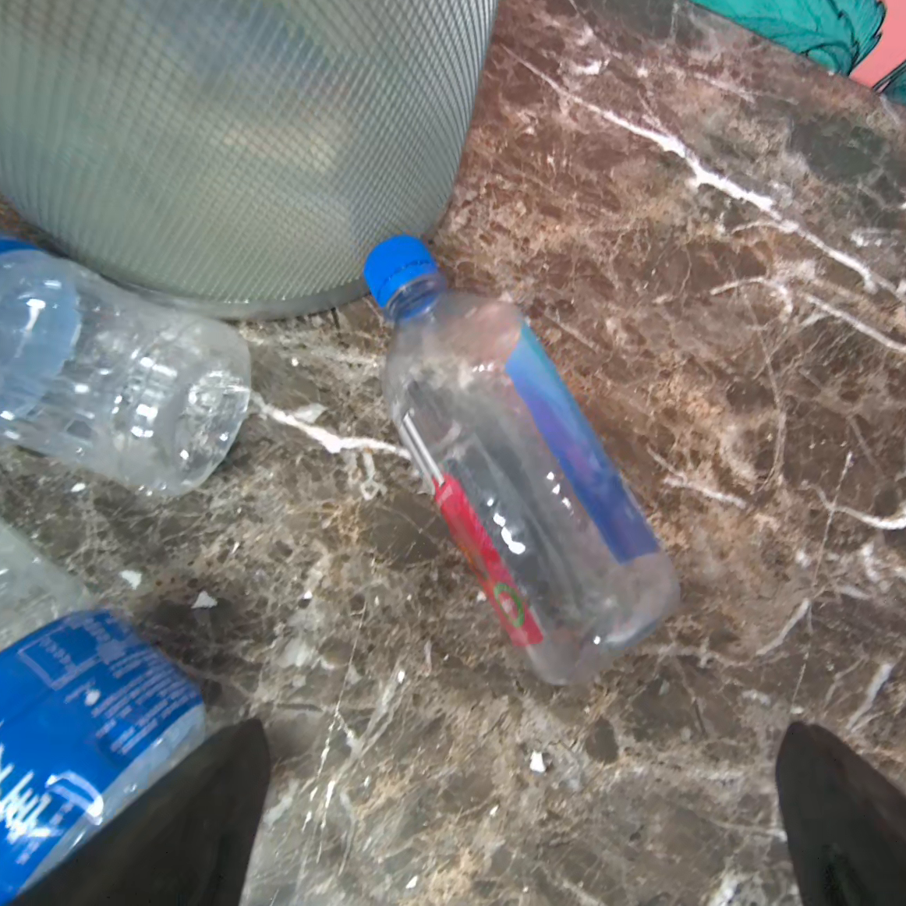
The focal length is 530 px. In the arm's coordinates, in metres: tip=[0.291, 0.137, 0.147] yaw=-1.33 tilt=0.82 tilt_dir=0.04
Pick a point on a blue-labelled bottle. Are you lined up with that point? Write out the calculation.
Blue-labelled bottle: at (553, 533)
Where the gripper would land if it went straight down: (444, 694)
Offset right in the image ~ 0.031 m
Offset up in the image ~ 0.053 m
Image right, in the arm's axes = (cos(yaw), sin(yaw)) = (cos(-1.33), sin(-1.33)) = (0.238, -0.971)
Image up, in the arm's axes = (-sin(yaw), cos(yaw)) = (0.971, 0.238)
Move = offset right * image right + offset up * image up = 0.031 * (0.238, -0.971) + 0.053 * (0.971, 0.238) = (0.059, -0.017) m
New position = tip + move = (0.291, 0.137) + (0.059, -0.017) = (0.350, 0.120) m
Distance to move = sqrt(0.059**2 + (-0.017)**2) = 0.061 m
Lined up (within 0.02 m)? 0.061 >= 0.02, so no
